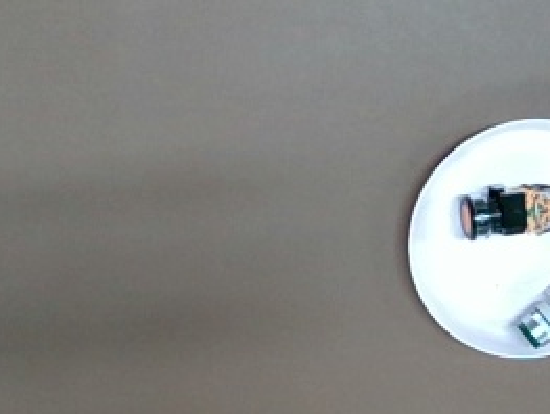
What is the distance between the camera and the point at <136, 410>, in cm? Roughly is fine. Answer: 65cm
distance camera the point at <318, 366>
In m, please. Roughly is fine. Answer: 0.64m
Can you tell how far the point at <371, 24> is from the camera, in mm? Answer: 600mm
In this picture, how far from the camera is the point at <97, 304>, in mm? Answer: 635mm
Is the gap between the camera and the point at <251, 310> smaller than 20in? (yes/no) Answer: No
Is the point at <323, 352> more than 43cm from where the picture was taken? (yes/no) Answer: Yes
